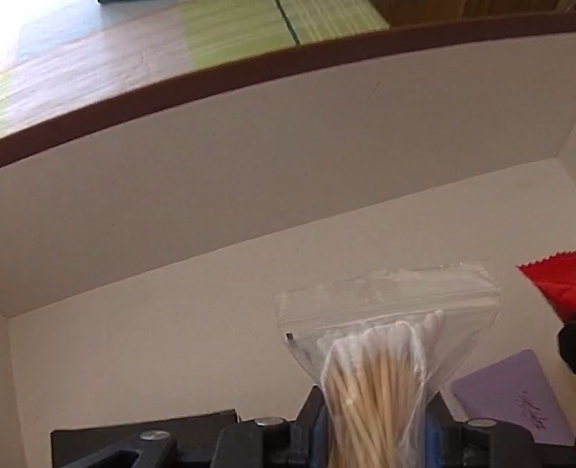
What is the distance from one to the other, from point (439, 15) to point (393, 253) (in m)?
0.507

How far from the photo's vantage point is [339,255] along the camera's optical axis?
0.249 metres

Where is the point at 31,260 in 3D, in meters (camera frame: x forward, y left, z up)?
(0.209, 0.112, -0.009)

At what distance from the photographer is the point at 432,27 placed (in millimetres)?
173

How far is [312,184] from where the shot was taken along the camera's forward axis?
9.05 inches

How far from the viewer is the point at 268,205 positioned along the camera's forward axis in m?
0.234

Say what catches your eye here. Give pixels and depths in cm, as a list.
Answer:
- open brown box (248, 191): 22.1 cm
- purple card (512, 402): 19.7 cm

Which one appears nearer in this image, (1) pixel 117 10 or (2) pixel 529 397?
(2) pixel 529 397

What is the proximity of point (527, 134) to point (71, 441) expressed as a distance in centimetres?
24.9

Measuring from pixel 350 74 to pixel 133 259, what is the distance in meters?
0.127

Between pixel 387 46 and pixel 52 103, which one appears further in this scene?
pixel 52 103

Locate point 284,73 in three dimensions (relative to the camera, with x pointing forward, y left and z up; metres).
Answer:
(0.172, 0.002, 0.054)

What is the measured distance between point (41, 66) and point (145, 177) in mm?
226

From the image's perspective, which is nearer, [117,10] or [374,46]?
[374,46]

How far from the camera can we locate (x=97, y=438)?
0.557 ft

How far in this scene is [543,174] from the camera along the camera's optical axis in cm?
26.7

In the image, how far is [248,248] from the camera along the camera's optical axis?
25.3 centimetres

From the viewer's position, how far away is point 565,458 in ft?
0.264
